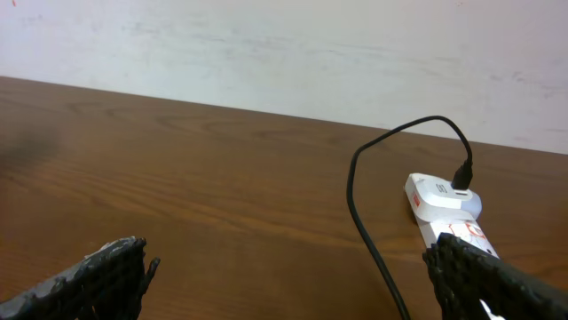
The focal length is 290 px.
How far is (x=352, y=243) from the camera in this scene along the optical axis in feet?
1.061

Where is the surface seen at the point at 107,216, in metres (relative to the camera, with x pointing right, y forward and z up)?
(-0.198, 0.327, -0.066)

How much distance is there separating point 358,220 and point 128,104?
519mm

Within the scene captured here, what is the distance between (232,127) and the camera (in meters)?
0.548

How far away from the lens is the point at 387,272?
11.50 inches

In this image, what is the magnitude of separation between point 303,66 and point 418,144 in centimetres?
26.7

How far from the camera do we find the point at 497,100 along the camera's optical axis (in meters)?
0.530

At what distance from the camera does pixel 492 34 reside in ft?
1.577

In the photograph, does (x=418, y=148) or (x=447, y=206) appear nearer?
(x=447, y=206)

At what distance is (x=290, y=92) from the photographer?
0.586 m

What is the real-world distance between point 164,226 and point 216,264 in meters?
0.082

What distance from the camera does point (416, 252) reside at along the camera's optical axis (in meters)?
0.320

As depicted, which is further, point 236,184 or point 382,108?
point 382,108

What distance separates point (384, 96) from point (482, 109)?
18.4 cm

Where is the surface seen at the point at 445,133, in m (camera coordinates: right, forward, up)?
(0.335, 0.586, 0.051)

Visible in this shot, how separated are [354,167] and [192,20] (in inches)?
16.11

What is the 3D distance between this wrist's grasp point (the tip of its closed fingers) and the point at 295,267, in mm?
208

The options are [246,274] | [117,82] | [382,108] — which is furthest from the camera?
[117,82]

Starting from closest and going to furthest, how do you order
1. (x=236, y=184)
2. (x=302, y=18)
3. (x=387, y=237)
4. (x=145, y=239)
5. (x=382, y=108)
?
(x=145, y=239) → (x=387, y=237) → (x=236, y=184) → (x=302, y=18) → (x=382, y=108)

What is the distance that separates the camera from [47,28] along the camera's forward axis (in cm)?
60.1

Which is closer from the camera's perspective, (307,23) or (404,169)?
(404,169)

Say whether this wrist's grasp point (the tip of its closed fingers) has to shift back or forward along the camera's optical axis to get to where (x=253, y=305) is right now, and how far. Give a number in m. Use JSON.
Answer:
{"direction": "forward", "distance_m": 0.156}

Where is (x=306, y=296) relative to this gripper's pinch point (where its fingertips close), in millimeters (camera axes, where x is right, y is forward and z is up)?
(23, 168, -91)

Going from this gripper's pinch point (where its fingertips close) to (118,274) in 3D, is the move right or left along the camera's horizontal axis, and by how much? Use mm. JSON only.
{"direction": "left", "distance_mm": 45}

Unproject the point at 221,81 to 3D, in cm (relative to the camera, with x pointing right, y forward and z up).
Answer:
(-12.4, 59.8, 16.1)

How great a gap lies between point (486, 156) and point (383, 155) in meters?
0.201

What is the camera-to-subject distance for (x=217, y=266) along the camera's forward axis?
0.927 feet
